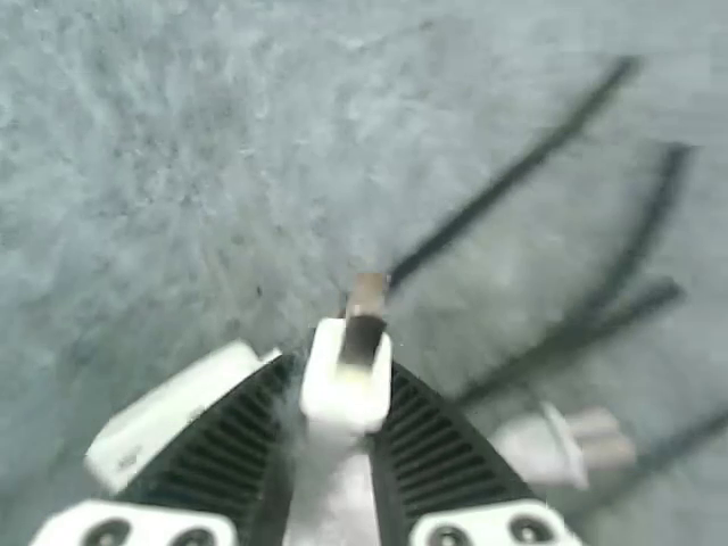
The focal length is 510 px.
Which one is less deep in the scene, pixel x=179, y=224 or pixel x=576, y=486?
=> pixel x=179, y=224
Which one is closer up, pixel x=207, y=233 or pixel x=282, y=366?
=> pixel x=282, y=366
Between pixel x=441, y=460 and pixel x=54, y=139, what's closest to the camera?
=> pixel x=441, y=460
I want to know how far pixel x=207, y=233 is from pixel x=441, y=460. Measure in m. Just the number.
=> 0.087
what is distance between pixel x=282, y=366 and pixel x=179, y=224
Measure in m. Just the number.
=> 0.051
